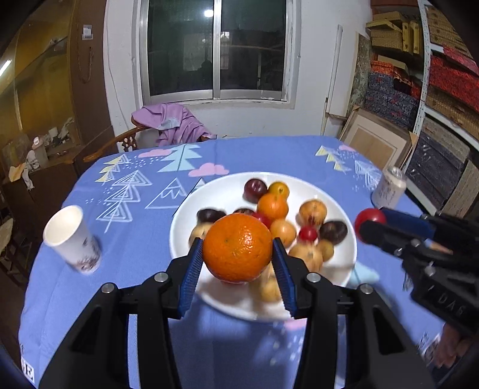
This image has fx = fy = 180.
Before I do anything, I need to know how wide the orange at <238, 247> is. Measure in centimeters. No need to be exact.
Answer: 4cm
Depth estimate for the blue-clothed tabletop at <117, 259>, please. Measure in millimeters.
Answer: 220mm
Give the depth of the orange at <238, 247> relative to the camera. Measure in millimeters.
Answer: 100mm
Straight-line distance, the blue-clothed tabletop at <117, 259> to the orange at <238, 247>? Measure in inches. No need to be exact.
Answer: 9in
